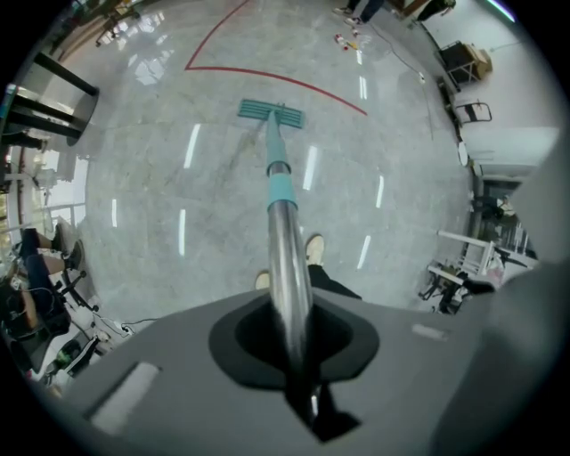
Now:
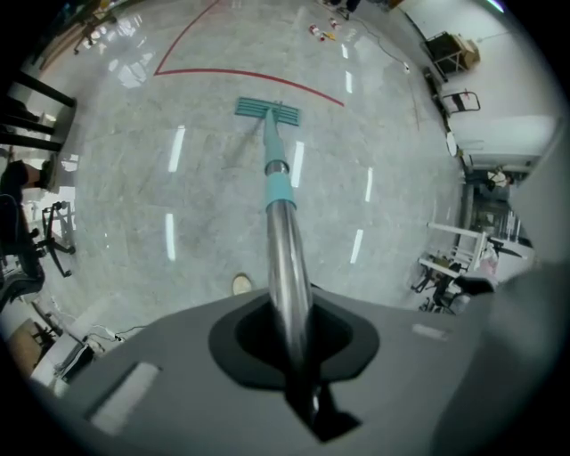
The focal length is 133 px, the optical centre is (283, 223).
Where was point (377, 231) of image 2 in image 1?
[391, 236]
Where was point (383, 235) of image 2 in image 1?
[397, 240]
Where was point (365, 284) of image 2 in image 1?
[377, 287]
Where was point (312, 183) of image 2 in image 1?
[337, 187]
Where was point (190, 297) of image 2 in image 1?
[209, 292]
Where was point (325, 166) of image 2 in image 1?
[349, 171]
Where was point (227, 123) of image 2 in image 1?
[261, 123]
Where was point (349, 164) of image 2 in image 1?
[370, 170]
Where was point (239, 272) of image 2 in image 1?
[263, 268]
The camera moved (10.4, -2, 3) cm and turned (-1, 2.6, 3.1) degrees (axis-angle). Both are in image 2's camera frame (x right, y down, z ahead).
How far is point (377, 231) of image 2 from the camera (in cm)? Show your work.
In image 1: (391, 236)
Lens distortion: too large to triangulate
Depth by eye ≈ 88.2 cm
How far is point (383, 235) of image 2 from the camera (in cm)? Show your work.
In image 1: (397, 240)
Lens distortion: too large to triangulate
Depth by eye ≈ 91.1 cm
